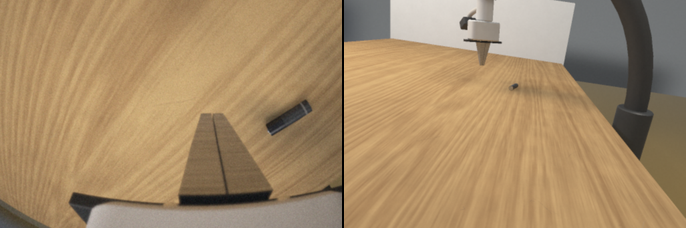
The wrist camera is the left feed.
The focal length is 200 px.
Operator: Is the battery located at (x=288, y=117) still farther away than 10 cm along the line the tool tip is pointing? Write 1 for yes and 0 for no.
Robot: 0
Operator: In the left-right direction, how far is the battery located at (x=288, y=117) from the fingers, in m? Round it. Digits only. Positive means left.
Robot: -0.08
